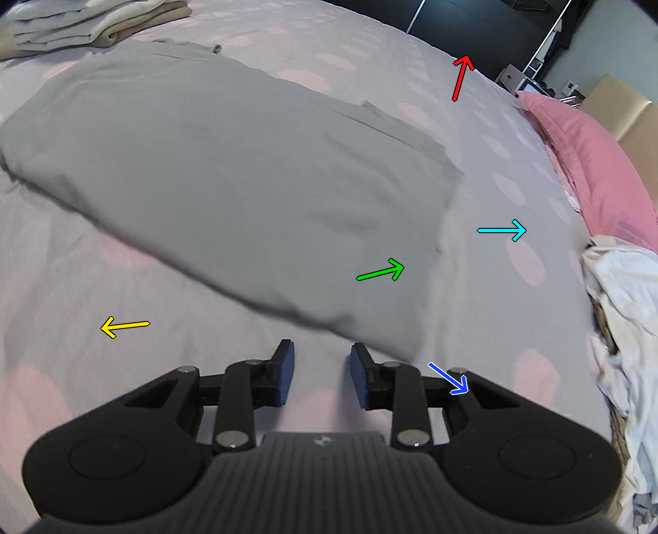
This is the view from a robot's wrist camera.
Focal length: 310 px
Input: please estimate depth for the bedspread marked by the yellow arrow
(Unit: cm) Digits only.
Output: 13.9
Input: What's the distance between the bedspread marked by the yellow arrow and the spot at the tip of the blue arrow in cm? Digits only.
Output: 17.5
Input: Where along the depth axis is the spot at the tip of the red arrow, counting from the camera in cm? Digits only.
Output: 174.2
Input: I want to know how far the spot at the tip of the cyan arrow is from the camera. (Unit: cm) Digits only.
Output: 34.9
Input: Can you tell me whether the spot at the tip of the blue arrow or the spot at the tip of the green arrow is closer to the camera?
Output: spot at the tip of the blue arrow
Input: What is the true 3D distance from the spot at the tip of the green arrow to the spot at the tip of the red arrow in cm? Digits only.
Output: 248.8
